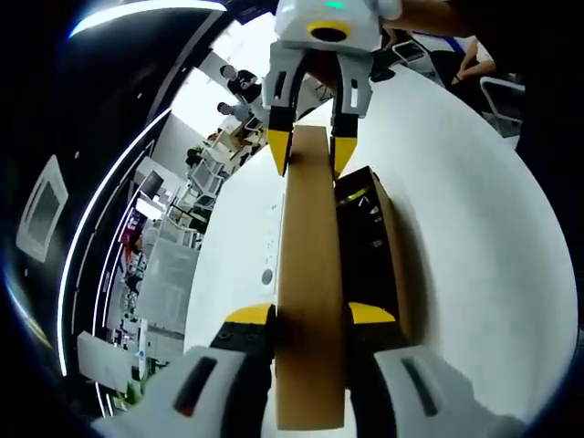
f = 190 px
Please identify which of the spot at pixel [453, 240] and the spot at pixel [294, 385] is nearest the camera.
spot at pixel [294, 385]

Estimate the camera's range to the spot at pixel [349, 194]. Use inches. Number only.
12.0

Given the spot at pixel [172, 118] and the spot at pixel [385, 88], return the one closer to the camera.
spot at pixel [385, 88]

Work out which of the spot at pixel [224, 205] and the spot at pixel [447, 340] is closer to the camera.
spot at pixel [447, 340]

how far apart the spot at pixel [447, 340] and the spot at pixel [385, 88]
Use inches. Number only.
27.9

